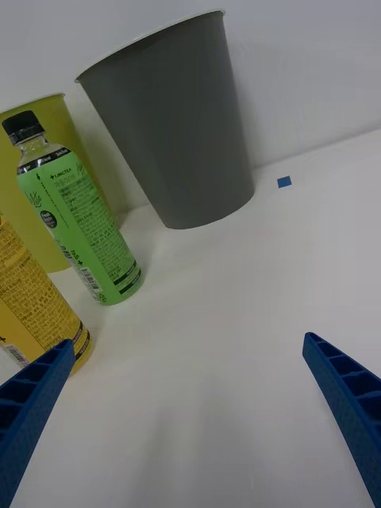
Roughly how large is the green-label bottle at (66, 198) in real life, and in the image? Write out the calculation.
Physical size ≈ 20.5 cm
Opposite edges: (14, 116), (128, 296)
Size in the image = √((128 - 14)² + (296 - 116)²) = 213 px
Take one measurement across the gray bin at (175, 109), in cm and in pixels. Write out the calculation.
Physical size ≈ 23.0 cm
Opposite edges: (145, 37), (234, 210)
Size in the image = √((234 - 145)² + (210 - 37)²) = 195 px
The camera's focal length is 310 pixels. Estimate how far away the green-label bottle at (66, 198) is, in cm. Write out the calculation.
Depth = focal length · physical size / size in the image = 310 · 20.5 / 213 = 29.8 cm
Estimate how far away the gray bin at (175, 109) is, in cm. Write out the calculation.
Depth = focal length · physical size / size in the image = 310 · 23.0 / 195 = 36.6 cm
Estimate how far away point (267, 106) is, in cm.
51.3
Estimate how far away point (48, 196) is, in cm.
28.6
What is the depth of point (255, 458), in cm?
16.5
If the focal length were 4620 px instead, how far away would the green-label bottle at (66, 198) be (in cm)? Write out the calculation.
Depth = focal length · physical size / size in the image = 4620 · 20.5 / 213 = 444.6 cm
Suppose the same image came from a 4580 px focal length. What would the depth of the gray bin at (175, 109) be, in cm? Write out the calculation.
Depth = focal length · physical size / size in the image = 4580 · 23.0 / 195 = 540.2 cm
